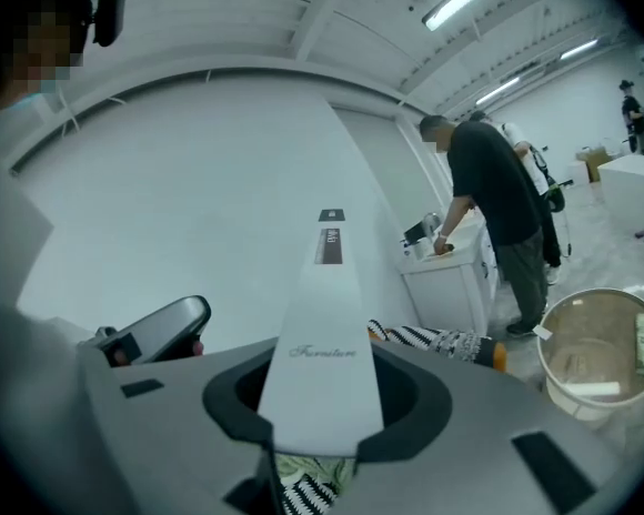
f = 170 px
Prompt: Pixel column 401, row 134: less than 90 cm from camera? Answer yes or no.
Response: No

Prompt: Pixel column 332, row 117: less than 60 cm from camera? Answer yes or no.
Response: No

Prompt: Pixel column 188, row 162: less than 200 cm from camera? Answer yes or no.
Response: Yes

Prompt: Pixel column 445, row 177: less than 130 cm from camera? Answer yes or no.
Response: No

Prompt: Pixel column 292, row 218: less than 50 cm from camera? Answer yes or no.
Response: No

Prompt: Pixel column 438, row 302: less than 70 cm from camera? Answer yes or no.
Response: No

Prompt: depth of pixel column 379, row 289
Response: Roughly 100.8 cm

